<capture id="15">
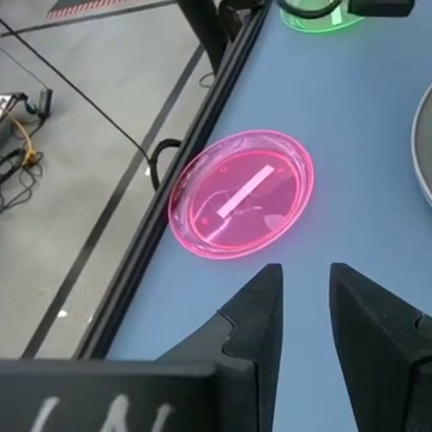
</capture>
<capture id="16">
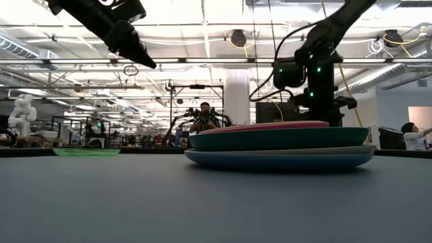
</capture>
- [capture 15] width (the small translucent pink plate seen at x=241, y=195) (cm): 15.7
